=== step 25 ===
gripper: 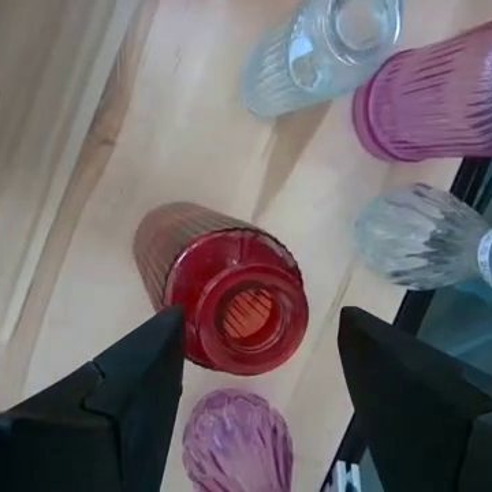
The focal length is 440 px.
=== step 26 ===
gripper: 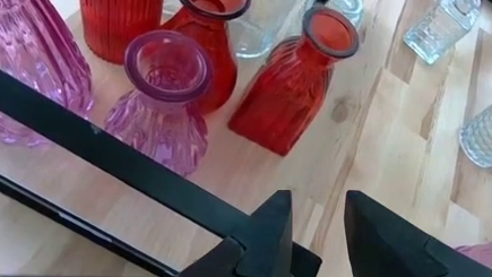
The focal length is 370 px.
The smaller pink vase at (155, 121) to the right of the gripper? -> no
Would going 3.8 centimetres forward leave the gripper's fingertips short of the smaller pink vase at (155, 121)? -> yes
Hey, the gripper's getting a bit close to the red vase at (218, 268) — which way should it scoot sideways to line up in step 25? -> left
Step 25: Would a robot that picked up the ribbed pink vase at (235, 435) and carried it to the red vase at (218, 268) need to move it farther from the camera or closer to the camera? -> closer
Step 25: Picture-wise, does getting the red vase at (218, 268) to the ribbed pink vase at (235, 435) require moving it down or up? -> down
